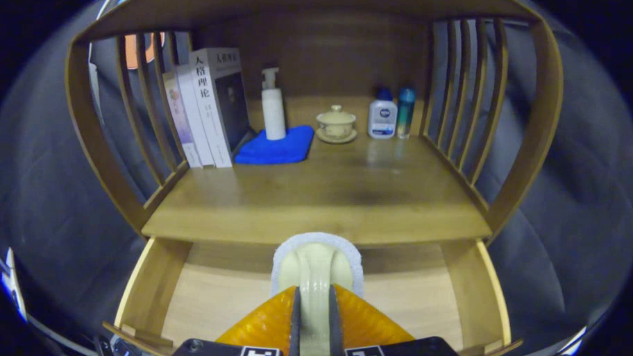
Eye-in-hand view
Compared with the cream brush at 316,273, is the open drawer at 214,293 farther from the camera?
yes

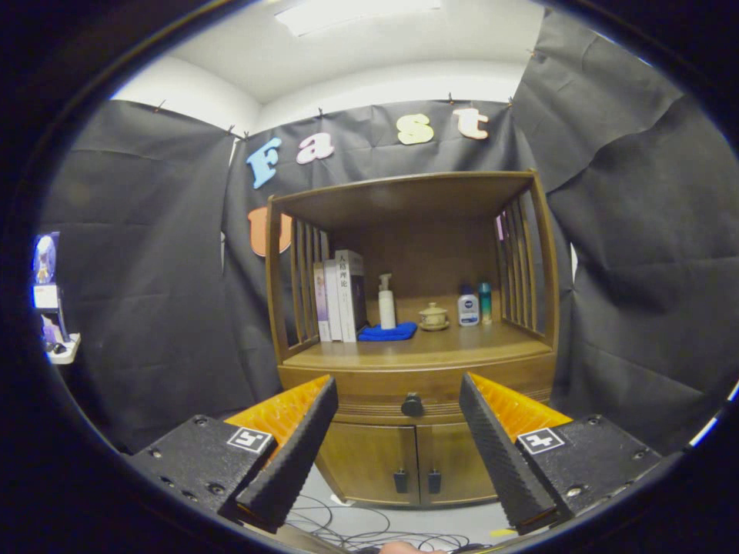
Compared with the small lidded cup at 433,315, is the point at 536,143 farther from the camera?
yes

